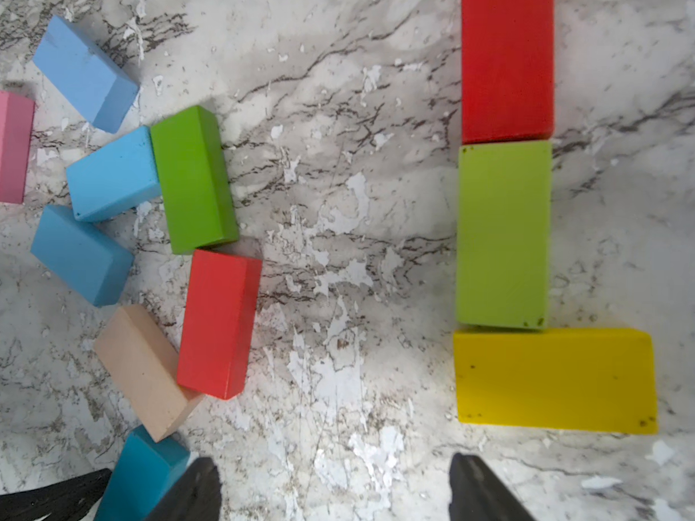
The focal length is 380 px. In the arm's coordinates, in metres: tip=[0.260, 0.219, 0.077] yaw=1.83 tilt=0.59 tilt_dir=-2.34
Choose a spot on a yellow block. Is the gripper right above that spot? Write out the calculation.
Yellow block: pixel (552, 381)
Spot straight below the gripper: (383, 398)
Offset right in the image ≈ 0.061 m
Offset up in the image ≈ 0.015 m
Image right, in the arm's axes = (cos(yaw), sin(yaw)) = (cos(1.83), sin(1.83)) = (-0.256, 0.967)
Image up, in the arm's axes = (-sin(yaw), cos(yaw)) = (-0.967, -0.256)
Move = offset right * image right + offset up * image up = 0.061 * (-0.256, 0.967) + 0.015 * (-0.967, -0.256) = (-0.030, 0.055) m
Goal = tip + move = (0.260, 0.219) + (-0.030, 0.055) = (0.230, 0.274) m
Distance to move = sqrt((-0.030)^2 + 0.055^2) = 0.063 m
Lined up (within 0.02 m)? 0.063 >= 0.02, so no
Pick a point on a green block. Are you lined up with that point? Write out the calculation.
Green block: pixel (502, 234)
Spot straight below the gripper: (383, 398)
Offset right in the image ≈ 0.045 m
Offset up in the image ≈ 0.061 m
Image right, in the arm's axes = (cos(yaw), sin(yaw)) = (cos(1.83), sin(1.83)) = (-0.256, 0.967)
Image up, in the arm's axes = (-sin(yaw), cos(yaw)) = (-0.967, -0.256)
Move = offset right * image right + offset up * image up = 0.045 * (-0.256, 0.967) + 0.061 * (-0.967, -0.256) = (-0.071, 0.028) m
Goal = tip + move = (0.260, 0.219) + (-0.071, 0.028) = (0.189, 0.247) m
Distance to move = sqrt((-0.071)^2 + 0.028^2) = 0.076 m
Lined up (within 0.02 m)? 0.076 >= 0.02, so no
